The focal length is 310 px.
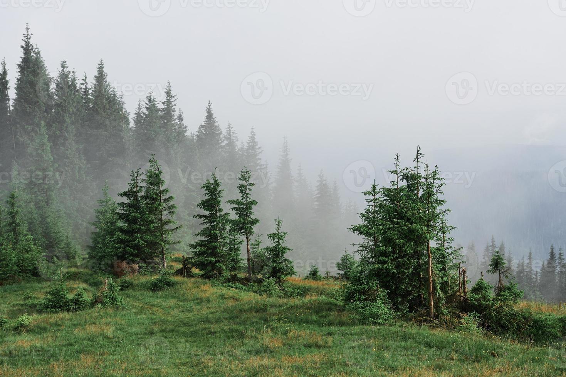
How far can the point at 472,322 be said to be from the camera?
13133 millimetres

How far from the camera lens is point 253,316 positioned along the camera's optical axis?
1597 centimetres

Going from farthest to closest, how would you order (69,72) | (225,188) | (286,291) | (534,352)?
(225,188), (69,72), (286,291), (534,352)

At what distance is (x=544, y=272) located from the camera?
7388 centimetres

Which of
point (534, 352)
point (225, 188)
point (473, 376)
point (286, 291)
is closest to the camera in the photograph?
point (473, 376)

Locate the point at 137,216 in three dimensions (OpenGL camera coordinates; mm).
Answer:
(-12512, -2400, -26328)

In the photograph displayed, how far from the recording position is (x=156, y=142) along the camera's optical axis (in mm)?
61750

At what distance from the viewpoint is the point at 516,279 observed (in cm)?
7081

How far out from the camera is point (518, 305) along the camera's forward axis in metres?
16.4

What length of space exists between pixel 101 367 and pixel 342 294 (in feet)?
38.8

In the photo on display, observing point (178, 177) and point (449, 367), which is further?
point (178, 177)

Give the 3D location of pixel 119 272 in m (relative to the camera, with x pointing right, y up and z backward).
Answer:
(-13.91, -7.17, -26.09)

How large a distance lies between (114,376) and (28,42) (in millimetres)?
66639

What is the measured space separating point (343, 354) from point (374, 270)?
18.4 ft

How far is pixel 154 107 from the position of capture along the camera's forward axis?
2422 inches

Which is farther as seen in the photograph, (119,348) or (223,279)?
(223,279)

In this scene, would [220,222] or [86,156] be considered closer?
[220,222]

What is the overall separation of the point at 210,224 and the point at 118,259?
900 centimetres

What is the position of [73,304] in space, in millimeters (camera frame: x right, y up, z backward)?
(-11873, -6568, -17328)

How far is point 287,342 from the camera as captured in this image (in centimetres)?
1193

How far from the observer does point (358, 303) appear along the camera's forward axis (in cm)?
1477

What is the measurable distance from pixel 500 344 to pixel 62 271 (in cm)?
2871

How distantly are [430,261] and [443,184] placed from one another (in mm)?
3551
